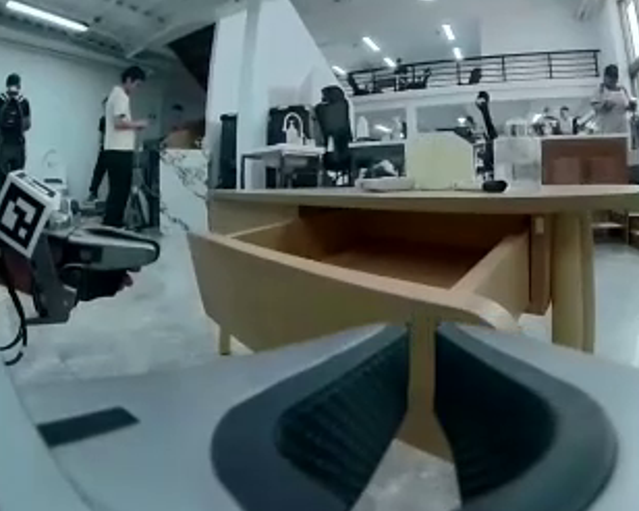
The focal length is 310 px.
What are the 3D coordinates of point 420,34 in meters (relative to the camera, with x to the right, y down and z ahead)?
(1.896, -4.566, 5.191)

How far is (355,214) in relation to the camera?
56.5 cm

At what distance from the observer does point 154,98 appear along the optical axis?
5.848 metres

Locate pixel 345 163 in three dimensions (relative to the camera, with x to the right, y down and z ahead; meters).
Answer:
(0.237, -0.912, 3.064)

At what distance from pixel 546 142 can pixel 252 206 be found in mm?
2010

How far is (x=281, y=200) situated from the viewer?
53.1cm

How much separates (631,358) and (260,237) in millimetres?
922

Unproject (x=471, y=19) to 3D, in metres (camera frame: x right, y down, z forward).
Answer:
(2.911, -4.758, 4.627)

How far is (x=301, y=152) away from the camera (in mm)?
2648

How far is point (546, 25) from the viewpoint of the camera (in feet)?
12.591

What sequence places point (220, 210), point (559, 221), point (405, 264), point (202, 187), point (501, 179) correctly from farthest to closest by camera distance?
1. point (202, 187)
2. point (220, 210)
3. point (405, 264)
4. point (501, 179)
5. point (559, 221)

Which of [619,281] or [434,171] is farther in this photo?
[619,281]

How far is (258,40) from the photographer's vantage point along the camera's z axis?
3015mm

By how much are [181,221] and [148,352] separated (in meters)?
2.380

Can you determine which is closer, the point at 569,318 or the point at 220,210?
the point at 569,318

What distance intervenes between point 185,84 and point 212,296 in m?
6.982

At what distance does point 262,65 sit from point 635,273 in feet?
12.404

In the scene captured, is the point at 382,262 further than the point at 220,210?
No

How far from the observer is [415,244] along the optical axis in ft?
1.623

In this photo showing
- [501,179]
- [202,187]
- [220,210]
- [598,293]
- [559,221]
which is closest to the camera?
[559,221]

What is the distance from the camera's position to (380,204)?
36.5 centimetres

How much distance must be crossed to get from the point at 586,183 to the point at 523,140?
1.873 m

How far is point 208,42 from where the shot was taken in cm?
434.8
